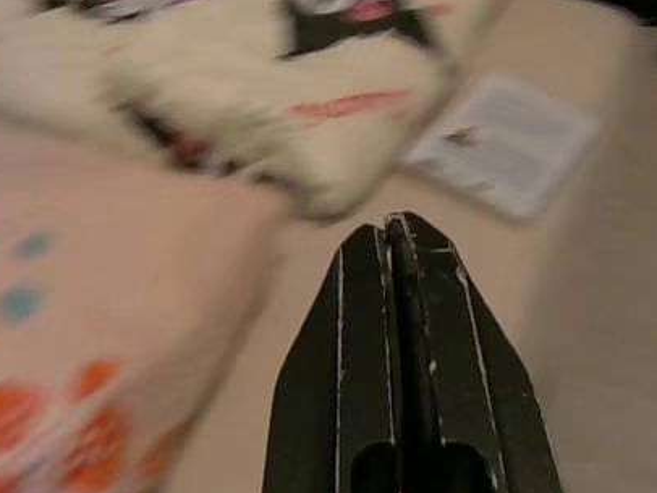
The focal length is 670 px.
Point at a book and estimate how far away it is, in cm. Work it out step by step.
Pixel: (510, 143)
Opposite edges: (443, 113), (565, 173)
Size in the image = √((565 - 443)² + (173 - 113)²) = 136 px
Real size ≈ 16.0 cm
Distance from the camera = focal length × real size / size in the image = 670 × 16.0 / 136 = 78.8 cm
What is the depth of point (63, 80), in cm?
81.9
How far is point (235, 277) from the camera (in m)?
0.54
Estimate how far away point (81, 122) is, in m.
0.78
